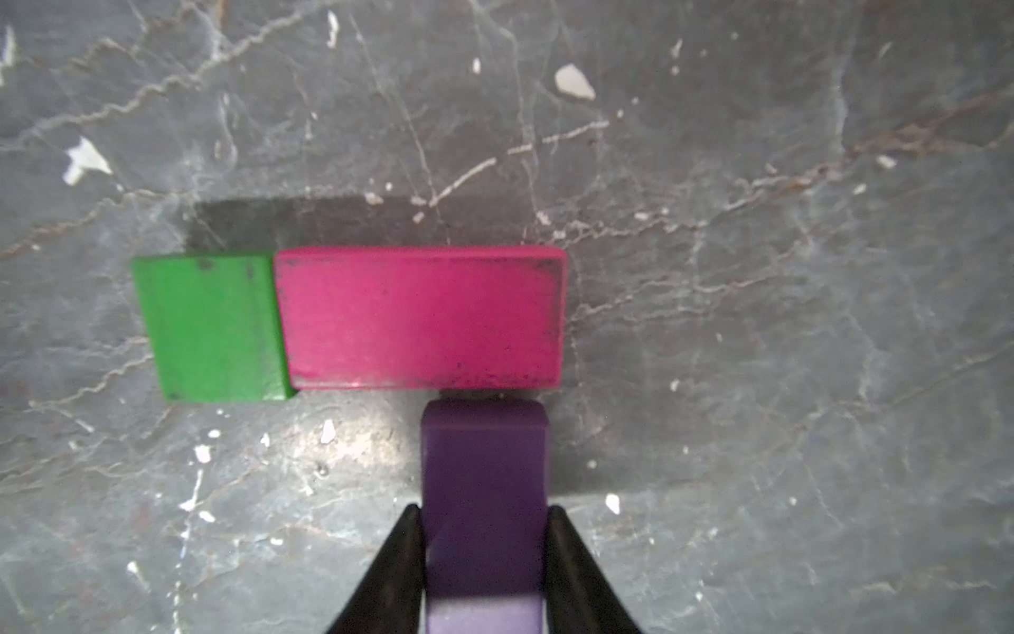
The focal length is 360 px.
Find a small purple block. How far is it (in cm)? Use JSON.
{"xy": [484, 439], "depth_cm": 8.0}
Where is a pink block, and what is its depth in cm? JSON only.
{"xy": [438, 318], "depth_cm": 7.5}
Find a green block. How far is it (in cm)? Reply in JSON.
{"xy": [209, 305], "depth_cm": 7.4}
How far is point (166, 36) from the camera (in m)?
0.07
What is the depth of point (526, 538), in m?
0.08
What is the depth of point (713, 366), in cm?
9.5
